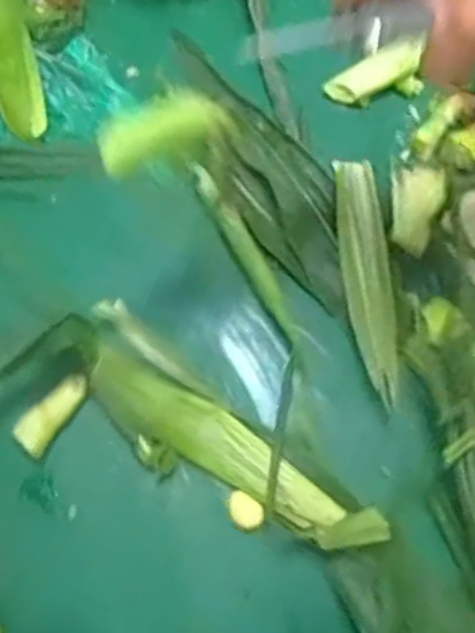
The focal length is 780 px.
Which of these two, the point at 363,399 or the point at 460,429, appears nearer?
the point at 460,429

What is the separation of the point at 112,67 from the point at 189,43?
0.07m

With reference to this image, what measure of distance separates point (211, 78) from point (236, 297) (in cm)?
17.6

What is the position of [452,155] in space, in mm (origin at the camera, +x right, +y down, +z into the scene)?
(159, -120, 567)

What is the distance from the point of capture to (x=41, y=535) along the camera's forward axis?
499mm

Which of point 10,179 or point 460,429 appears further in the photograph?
point 10,179

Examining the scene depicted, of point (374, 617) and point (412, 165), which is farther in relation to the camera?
point (412, 165)

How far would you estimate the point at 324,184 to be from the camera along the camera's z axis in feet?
1.84

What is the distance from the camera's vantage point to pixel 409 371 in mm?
507

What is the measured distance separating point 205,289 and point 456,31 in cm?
28.3

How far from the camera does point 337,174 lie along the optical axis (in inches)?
22.08

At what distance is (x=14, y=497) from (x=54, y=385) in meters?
0.07

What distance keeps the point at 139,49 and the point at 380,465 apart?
368 millimetres

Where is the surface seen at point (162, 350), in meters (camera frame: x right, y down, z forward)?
(-0.050, 0.021, 0.523)

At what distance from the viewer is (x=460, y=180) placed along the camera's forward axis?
1.844ft

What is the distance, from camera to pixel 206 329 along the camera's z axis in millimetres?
540

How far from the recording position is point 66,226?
562mm

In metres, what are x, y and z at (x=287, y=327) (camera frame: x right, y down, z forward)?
(0.034, 0.006, 0.536)

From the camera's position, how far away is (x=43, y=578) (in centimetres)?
49.0

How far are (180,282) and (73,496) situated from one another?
0.16 metres

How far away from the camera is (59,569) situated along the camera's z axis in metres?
0.49
